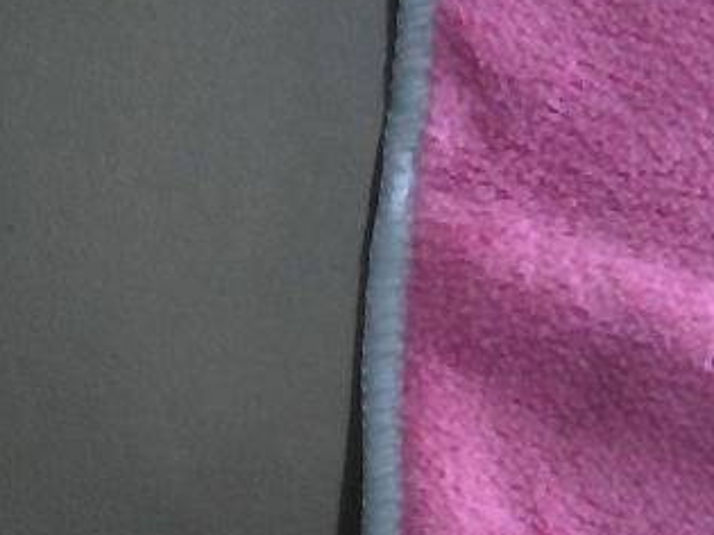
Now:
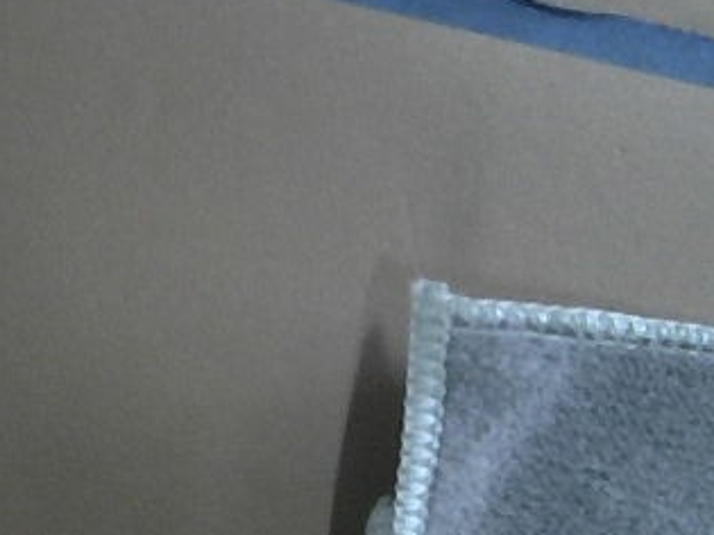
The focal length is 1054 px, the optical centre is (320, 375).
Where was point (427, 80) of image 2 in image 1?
out of view
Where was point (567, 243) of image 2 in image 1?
out of view
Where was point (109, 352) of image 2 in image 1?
out of view
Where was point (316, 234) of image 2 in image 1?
out of view
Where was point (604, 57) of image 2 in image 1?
out of view
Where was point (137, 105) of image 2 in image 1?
out of view
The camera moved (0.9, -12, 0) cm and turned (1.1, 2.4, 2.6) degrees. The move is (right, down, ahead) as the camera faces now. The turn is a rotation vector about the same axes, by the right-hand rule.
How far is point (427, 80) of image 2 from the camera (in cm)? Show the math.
Match in image 1: out of view, so can't triangulate
Estimated depth ≈ 19.3 cm
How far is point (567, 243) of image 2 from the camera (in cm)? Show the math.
Match in image 1: out of view, so can't triangulate
Estimated depth ≈ 19.4 cm
